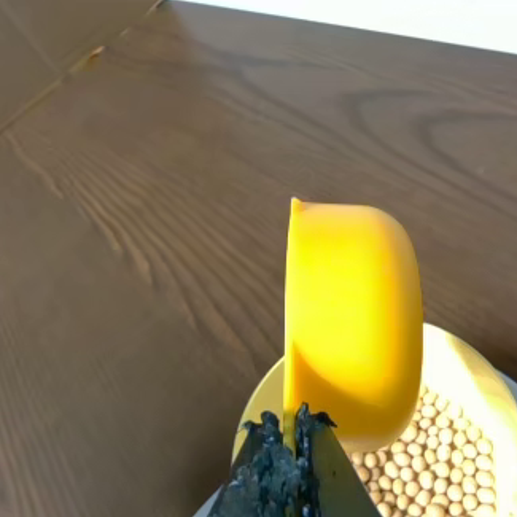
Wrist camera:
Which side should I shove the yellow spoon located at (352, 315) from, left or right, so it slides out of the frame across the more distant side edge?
right
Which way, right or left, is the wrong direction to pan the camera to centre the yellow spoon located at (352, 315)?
left
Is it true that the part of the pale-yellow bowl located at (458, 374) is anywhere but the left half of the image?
yes
